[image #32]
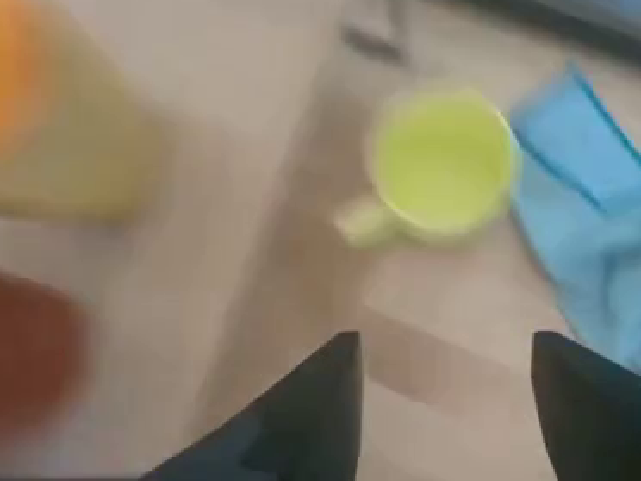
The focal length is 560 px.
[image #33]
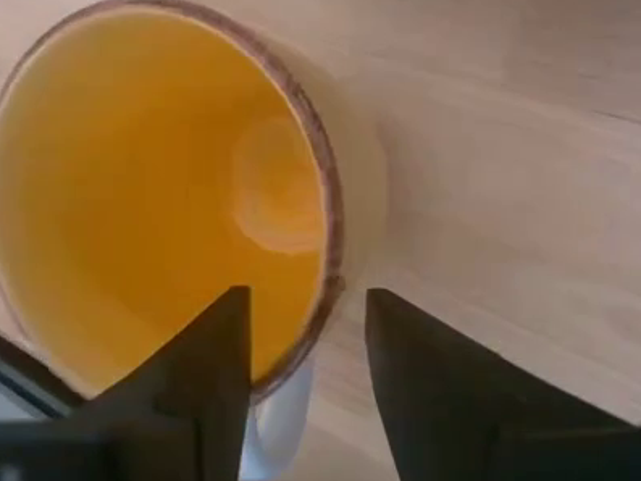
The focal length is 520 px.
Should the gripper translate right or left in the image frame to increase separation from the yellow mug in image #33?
right
